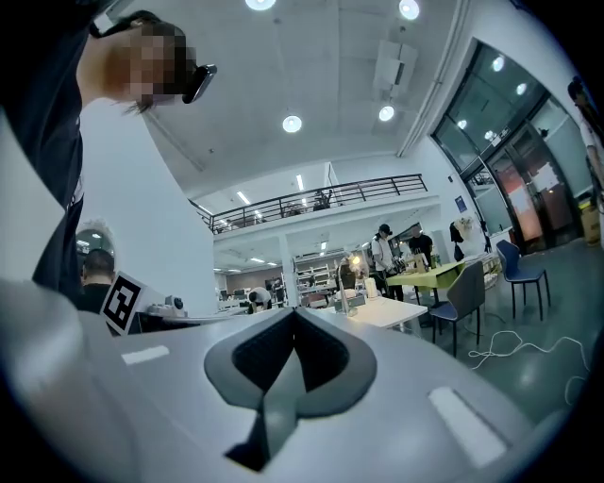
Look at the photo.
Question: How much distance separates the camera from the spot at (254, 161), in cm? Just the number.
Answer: 472.2

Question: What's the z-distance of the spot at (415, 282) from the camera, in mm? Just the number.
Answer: 1497

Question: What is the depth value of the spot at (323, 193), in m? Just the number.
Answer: 4.252

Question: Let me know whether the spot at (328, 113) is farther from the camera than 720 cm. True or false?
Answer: False

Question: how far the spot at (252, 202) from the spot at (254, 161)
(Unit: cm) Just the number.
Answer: 260.0

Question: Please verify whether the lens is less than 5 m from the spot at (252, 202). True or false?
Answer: False

